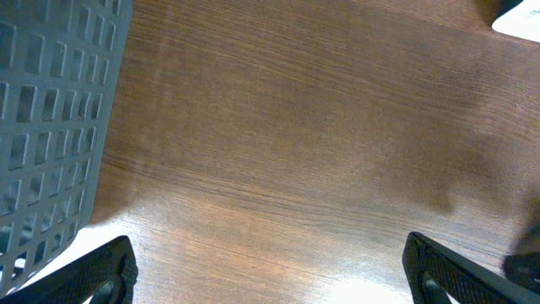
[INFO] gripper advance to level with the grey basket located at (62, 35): 17 cm
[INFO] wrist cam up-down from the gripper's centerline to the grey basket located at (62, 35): up by 6 cm
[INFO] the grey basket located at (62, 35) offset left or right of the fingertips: left by 17 cm
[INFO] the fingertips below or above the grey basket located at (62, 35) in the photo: below
